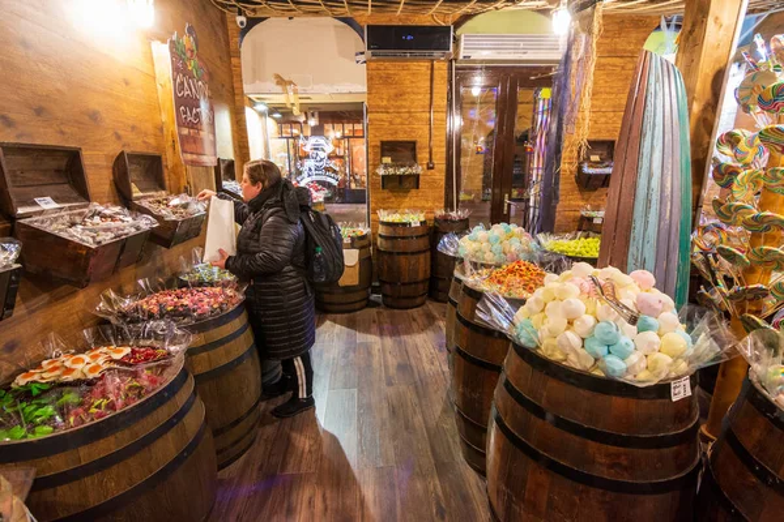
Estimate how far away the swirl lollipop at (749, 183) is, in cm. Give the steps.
Endpoints: (748, 169), (747, 202)
True size ≈ 13.0 cm
Apparent size = √((748 - 747)² + (202 - 169)²) = 33 px
Focal length ≈ 370 px
Distance from the camera = focal length · true size / apparent size = 370 · 13.0 / 33 = 145.8 cm
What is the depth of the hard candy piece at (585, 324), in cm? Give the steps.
Endpoints: (576, 333), (593, 316)
True size ≈ 7.0 cm
Apparent size = √((593 - 576)² + (333 - 316)²) = 24 px
Distance from the camera = focal length · true size / apparent size = 370 · 7.0 / 24 = 107.9 cm
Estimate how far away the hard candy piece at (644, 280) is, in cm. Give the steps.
Endpoints: (635, 270), (651, 289)
True size ≈ 8.7 cm
Apparent size = √((651 - 635)² + (289 - 270)²) = 25 px
Distance from the camera = focal length · true size / apparent size = 370 · 8.7 / 25 = 128.8 cm
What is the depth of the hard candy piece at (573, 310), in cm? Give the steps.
Endpoints: (561, 309), (585, 309)
True size ≈ 7.1 cm
Apparent size = 585 - 561 = 24 px
Distance from the camera = focal length · true size / apparent size = 370 · 7.1 / 24 = 109.5 cm
